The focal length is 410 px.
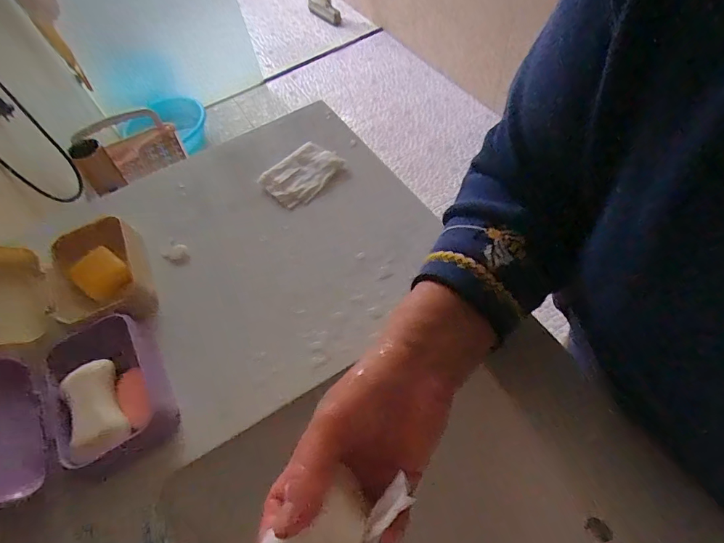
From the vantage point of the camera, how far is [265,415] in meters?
0.37

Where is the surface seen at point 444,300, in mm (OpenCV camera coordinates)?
(53, 18, 265)

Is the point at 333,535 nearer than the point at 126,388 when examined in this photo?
Yes

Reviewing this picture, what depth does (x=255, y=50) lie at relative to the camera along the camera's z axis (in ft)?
6.93

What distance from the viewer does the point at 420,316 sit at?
25.8cm

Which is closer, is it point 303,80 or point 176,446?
point 176,446

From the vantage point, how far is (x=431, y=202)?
1577mm

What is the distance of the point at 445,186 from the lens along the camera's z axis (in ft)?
5.18

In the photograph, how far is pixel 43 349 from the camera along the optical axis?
0.39 m

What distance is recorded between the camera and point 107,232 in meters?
0.46

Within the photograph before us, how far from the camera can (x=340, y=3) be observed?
7.994ft

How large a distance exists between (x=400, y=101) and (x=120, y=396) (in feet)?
6.03

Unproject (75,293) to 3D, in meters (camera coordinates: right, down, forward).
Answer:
(-0.298, 0.023, 0.426)

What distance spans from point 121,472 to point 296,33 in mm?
2499

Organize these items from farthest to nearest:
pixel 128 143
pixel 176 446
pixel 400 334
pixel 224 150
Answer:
pixel 128 143 → pixel 224 150 → pixel 176 446 → pixel 400 334

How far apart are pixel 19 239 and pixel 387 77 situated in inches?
71.74

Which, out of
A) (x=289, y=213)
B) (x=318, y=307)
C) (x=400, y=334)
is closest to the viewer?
(x=400, y=334)

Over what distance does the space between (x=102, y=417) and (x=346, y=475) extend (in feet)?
0.84

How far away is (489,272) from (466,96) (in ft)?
6.03

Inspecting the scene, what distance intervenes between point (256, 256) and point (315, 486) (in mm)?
298

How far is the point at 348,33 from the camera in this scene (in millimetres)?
2397

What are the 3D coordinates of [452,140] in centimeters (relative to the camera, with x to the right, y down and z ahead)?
(38.9, -56.5, 176.8)
